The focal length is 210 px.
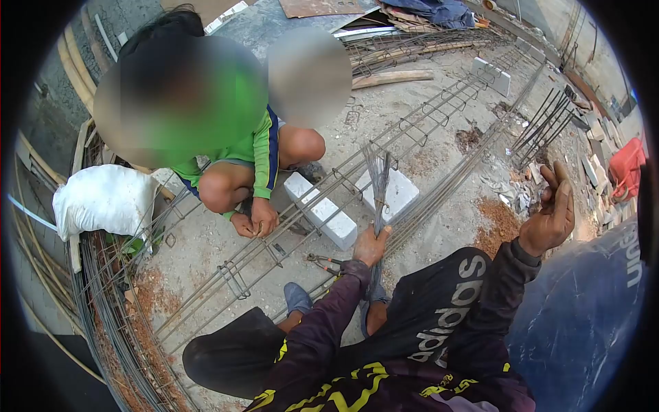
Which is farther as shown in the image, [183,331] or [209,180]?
[183,331]

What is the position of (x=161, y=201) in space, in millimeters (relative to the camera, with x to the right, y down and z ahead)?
(-1186, -69, 1110)

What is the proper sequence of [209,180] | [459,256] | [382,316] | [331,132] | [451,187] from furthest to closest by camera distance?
[331,132] → [451,187] → [382,316] → [209,180] → [459,256]

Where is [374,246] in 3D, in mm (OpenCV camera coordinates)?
(98, 81, 482)

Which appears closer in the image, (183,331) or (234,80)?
(234,80)

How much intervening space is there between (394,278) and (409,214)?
0.28m

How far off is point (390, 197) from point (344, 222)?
0.27m

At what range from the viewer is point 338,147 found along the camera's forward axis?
3.492 feet

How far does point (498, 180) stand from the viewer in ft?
2.96

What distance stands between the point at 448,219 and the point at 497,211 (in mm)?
272

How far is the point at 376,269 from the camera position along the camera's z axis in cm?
50.8

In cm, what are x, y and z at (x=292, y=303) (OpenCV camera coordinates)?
(-14.8, 34.2, 72.4)

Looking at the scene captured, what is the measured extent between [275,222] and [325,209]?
17.4 cm

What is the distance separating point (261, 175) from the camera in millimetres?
657

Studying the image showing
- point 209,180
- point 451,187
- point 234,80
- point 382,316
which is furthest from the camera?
point 451,187

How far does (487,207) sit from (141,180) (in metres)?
1.78

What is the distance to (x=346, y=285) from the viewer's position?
1.410ft

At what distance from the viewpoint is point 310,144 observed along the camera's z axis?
61.0cm

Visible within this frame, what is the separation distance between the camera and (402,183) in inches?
33.57

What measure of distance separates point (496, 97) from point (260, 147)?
1.81 metres

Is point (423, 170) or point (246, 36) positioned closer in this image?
point (423, 170)

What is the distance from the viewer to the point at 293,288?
75.9 cm

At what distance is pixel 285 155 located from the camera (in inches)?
26.29
